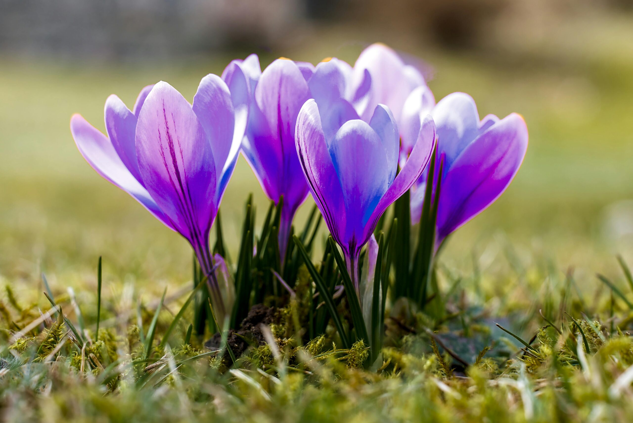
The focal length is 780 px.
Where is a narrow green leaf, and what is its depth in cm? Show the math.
Pixel: (376, 301)
Edges: (373, 361), (380, 233)
Size in the image = √((380 − 373)² + (361 − 233)²) = 128 px
True size ≈ 3.3 cm
Distance = focal length × true size / size in the image = 780 × 3.3 / 128 = 20.1 cm
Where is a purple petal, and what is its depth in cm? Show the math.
Pixel: (176, 163)
Edges: (156, 84), (200, 250)
Size in the image = √((200 − 156)² + (250 − 84)²) = 172 px
True size ≈ 4.2 cm
Distance = focal length × true size / size in the image = 780 × 4.2 / 172 = 19.0 cm
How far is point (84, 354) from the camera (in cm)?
19.8
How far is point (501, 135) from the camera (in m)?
0.202
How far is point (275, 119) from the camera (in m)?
0.202
